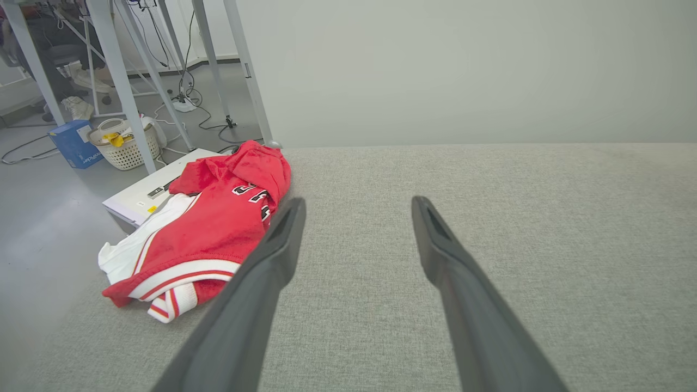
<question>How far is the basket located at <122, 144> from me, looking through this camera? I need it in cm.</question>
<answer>102.2 centimeters.</answer>
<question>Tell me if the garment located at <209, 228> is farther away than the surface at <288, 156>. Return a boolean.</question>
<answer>False</answer>
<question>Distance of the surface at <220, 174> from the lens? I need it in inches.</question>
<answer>13.9 inches.</answer>
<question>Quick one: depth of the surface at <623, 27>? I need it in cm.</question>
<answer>43.8 centimeters.</answer>
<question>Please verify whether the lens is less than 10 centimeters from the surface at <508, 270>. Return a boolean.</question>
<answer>False</answer>
